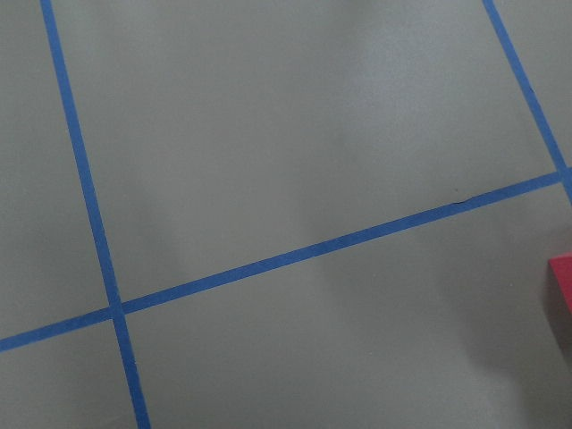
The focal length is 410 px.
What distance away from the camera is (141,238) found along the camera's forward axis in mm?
356

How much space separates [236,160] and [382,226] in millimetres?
140

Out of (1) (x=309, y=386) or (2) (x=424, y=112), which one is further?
(2) (x=424, y=112)

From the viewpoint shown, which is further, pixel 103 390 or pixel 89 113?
pixel 89 113

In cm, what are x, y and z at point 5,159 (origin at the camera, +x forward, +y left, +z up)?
(36.7, 24.9, 5.0)

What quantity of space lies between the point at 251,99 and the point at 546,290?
0.303m

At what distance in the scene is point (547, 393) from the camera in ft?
1.104

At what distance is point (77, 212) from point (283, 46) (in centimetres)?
23.7

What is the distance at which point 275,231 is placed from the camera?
1.172 feet

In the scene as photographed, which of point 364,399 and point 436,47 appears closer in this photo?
point 364,399

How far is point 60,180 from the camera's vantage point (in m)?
0.364

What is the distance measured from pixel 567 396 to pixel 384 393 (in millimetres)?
150

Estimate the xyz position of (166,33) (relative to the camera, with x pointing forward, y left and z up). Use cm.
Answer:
(38.5, 11.1, 17.0)

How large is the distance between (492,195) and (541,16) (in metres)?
0.181

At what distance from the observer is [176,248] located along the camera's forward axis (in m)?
0.355

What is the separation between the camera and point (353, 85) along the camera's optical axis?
377 millimetres

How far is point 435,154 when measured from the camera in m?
0.367

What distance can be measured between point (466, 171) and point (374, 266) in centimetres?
11.8

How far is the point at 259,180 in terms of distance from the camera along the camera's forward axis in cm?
36.4

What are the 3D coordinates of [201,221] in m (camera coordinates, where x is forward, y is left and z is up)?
(0.359, 0.073, -0.004)

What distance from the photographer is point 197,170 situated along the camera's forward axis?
36.5 centimetres
